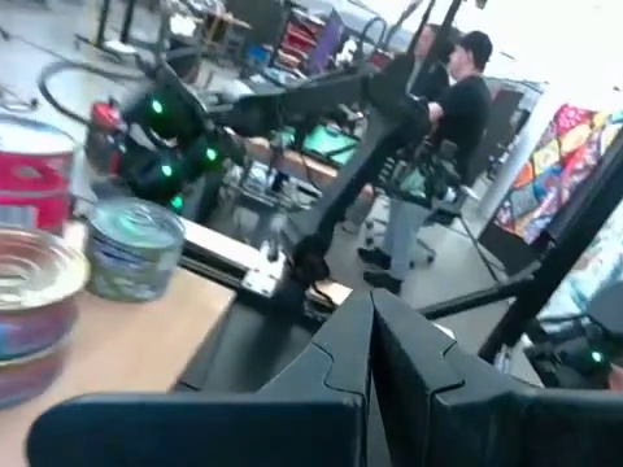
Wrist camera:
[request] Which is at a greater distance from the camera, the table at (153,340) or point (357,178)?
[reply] Point (357,178).
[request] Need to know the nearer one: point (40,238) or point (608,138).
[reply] Point (40,238).
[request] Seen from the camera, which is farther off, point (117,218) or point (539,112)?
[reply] Point (539,112).
